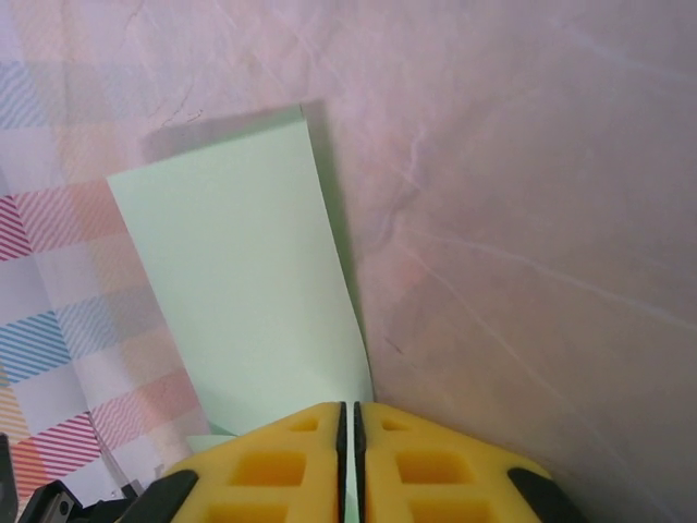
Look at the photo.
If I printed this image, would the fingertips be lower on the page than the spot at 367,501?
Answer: No.
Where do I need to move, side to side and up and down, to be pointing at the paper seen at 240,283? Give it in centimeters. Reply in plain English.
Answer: 3.0 centimeters left and 1.6 centimeters up in the gripper frame.
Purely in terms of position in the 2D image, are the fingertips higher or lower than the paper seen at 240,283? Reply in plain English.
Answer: In the 2D image, the fingertips appear lower than the paper seen at 240,283.
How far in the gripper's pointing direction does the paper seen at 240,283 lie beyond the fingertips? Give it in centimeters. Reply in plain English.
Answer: Estimated 3.4 centimeters.
